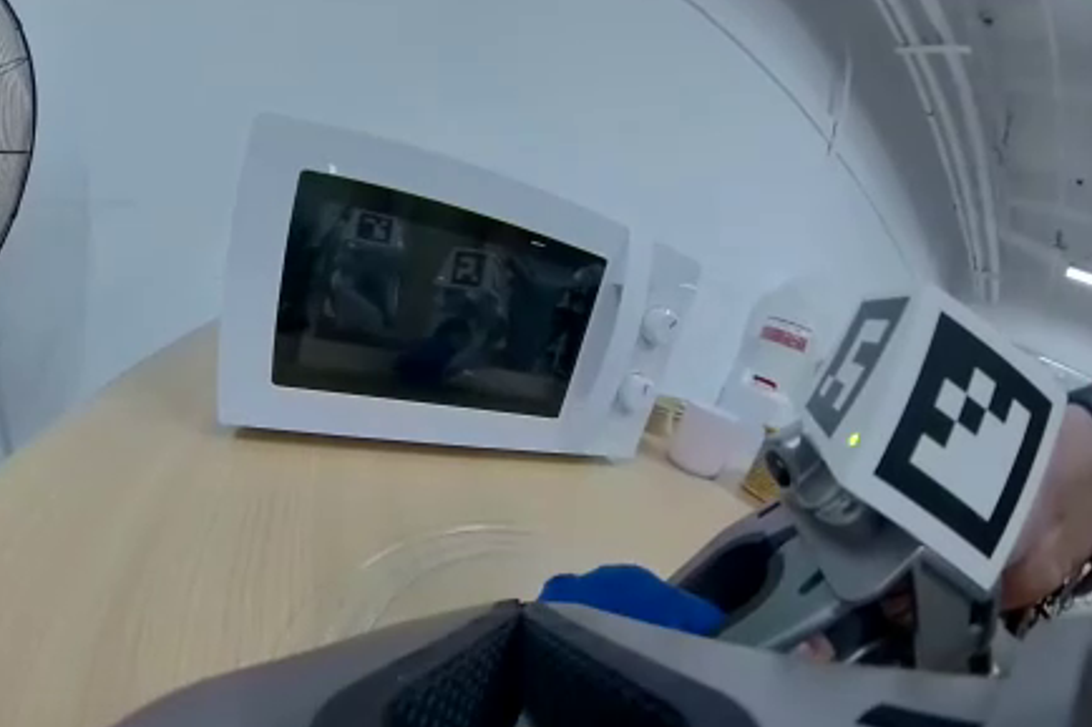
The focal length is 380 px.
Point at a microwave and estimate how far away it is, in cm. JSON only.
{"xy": [408, 293], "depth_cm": 29.2}
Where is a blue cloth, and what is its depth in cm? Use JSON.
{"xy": [615, 589], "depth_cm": 14.4}
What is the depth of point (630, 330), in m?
0.361
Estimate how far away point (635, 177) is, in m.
1.087
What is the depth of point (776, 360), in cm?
143.3
